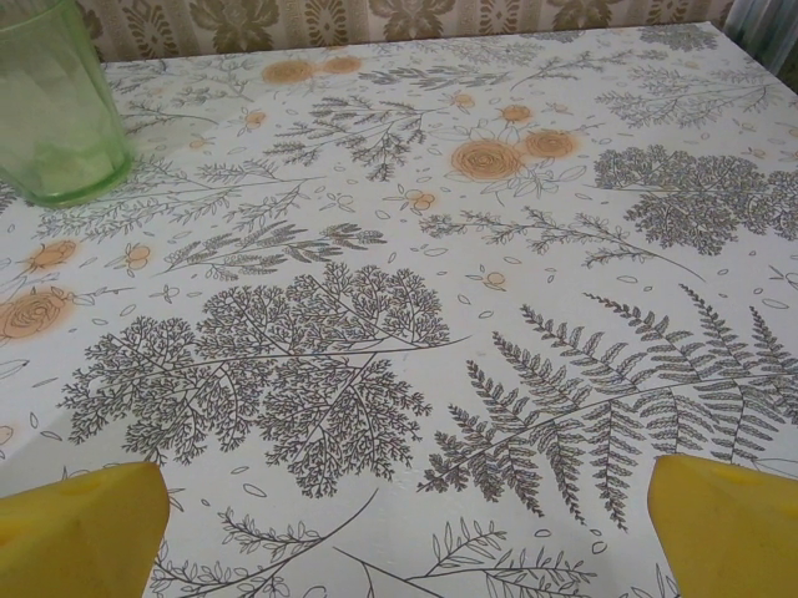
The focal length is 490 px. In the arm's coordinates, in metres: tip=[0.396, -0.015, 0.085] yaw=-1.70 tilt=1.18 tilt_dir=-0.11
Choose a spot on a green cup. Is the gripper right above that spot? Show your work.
Green cup: at (57, 107)
Going straight down, the gripper lands at: (418, 575)
Gap right in the image: about -0.165 m
Gap up in the image: about 0.187 m
Image right, in the arm's axes = (cos(yaw), sin(yaw)) = (cos(-1.70), sin(-1.70)) = (-0.129, -0.992)
Image up, in the arm's axes = (-sin(yaw), cos(yaw)) = (0.992, -0.129)
Move = gap right * image right + gap up * image up = -0.165 * (-0.129, -0.992) + 0.187 * (0.992, -0.129) = (0.207, 0.140) m
Target = tip + move = (0.396, -0.015) + (0.207, 0.140) = (0.603, 0.125) m
Length of the move = sqrt(0.207^2 + 0.140^2) = 0.250 m
Lined up (within 0.02 m)? 0.250 >= 0.02, so no
